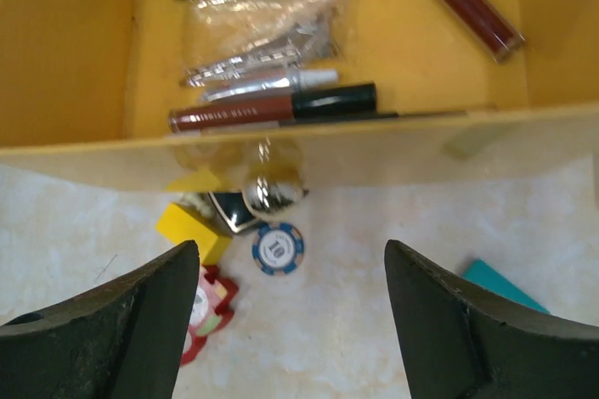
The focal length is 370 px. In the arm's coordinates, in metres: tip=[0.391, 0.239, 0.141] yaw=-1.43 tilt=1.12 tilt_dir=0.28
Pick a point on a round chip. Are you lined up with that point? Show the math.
Round chip: at (278, 248)
Going straight down, the gripper lands at: (341, 263)
Gap right in the picture ~ -0.046 m
Gap up in the picture ~ 0.012 m
Picture right, in the arm's axes = (cos(yaw), sin(yaw)) = (cos(-1.43), sin(-1.43)) = (0.140, -0.990)
Picture up, in the arm's axes = (-sin(yaw), cos(yaw)) = (0.990, 0.140)
Move = gap right * picture right + gap up * picture up = -0.046 * (0.140, -0.990) + 0.012 * (0.990, 0.140) = (0.005, 0.047) m
New position = tip + move = (0.391, 0.239) + (0.005, 0.047) = (0.396, 0.286) m
Length of the move = sqrt(0.005**2 + 0.047**2) = 0.047 m
Lined up (within 0.02 m)? 0.047 >= 0.02, so no
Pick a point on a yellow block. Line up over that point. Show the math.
Yellow block: at (180, 227)
Going straight down, the gripper lands at: (341, 263)
Gap right in the picture ~ -0.115 m
Gap up in the picture ~ 0.025 m
Picture right, in the arm's axes = (cos(yaw), sin(yaw)) = (cos(-1.43), sin(-1.43)) = (0.140, -0.990)
Picture up, in the arm's axes = (-sin(yaw), cos(yaw)) = (0.990, 0.140)
Move = gap right * picture right + gap up * picture up = -0.115 * (0.140, -0.990) + 0.025 * (0.990, 0.140) = (0.009, 0.117) m
New position = tip + move = (0.391, 0.239) + (0.009, 0.117) = (0.400, 0.356) m
Length of the move = sqrt(0.009**2 + 0.117**2) = 0.117 m
Lined up already (within 0.02 m)? 0.117 >= 0.02, so no
